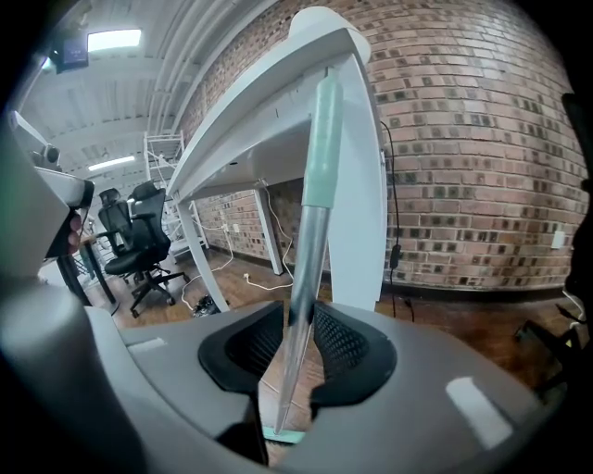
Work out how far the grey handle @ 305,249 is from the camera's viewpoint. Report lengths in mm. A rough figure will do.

96 millimeters.

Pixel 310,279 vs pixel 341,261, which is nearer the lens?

Pixel 310,279.

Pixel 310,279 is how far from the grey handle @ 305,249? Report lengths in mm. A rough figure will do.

22 millimeters.

